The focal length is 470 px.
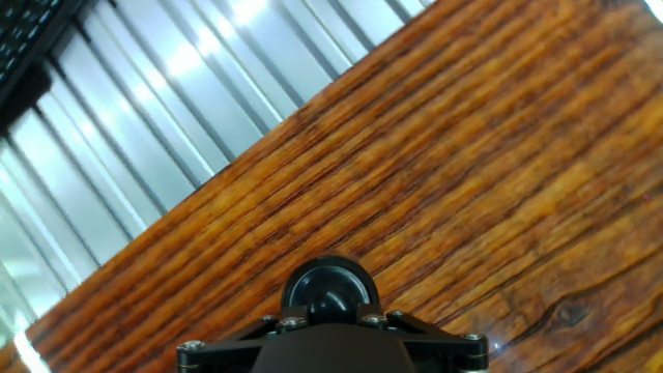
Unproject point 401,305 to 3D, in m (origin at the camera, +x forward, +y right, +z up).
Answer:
(0.409, 0.058, -0.098)

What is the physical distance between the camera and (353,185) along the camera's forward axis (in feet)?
1.368

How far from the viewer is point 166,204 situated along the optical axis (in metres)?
0.435

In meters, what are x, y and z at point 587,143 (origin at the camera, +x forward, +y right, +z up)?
(0.399, 0.214, 0.042)

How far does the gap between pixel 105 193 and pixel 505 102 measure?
373mm

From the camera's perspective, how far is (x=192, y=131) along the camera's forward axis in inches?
17.14

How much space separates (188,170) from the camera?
0.435 meters

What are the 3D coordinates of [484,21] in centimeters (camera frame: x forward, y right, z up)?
(41.1, 13.0, 15.0)

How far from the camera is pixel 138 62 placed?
442 millimetres

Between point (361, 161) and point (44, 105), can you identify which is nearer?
point (361, 161)

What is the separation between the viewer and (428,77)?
1.358ft

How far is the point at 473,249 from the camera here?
40.5 centimetres

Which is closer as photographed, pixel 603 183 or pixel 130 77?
pixel 603 183

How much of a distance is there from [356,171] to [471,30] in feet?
0.521

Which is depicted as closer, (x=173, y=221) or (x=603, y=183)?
(x=603, y=183)

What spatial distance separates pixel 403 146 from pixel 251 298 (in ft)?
0.633

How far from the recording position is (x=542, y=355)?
39.7 cm

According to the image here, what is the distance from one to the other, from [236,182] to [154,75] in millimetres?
129

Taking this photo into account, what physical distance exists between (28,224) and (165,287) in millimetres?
149

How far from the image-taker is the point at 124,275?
43.5 centimetres

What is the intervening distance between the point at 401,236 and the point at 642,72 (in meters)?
0.247
